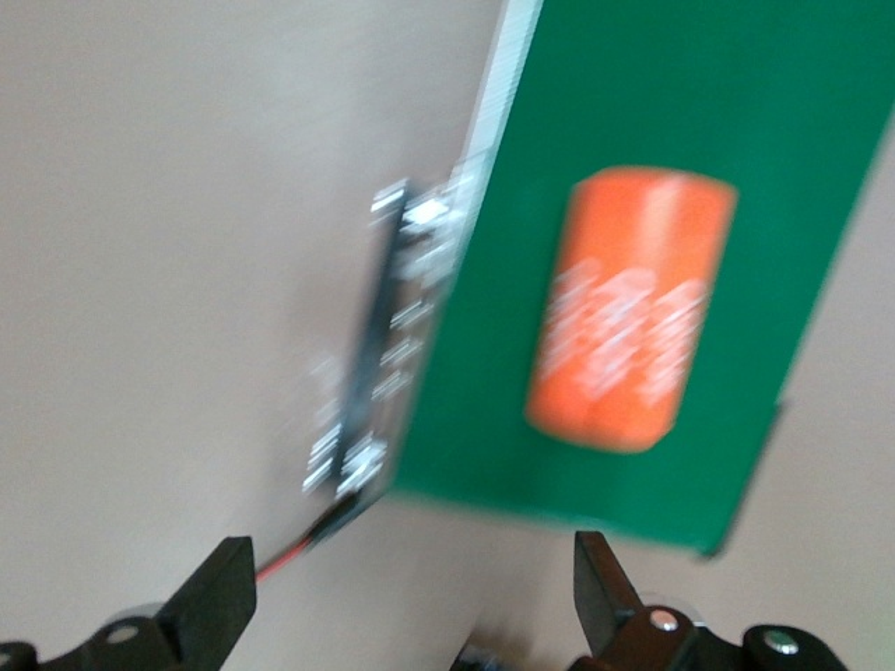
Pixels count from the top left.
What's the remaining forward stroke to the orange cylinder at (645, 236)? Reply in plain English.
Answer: 27 mm.
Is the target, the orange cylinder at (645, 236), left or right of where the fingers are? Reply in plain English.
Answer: Hmm, right.
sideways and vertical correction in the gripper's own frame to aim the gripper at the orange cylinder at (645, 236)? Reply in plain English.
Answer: You'd move 76 mm right and 96 mm up.
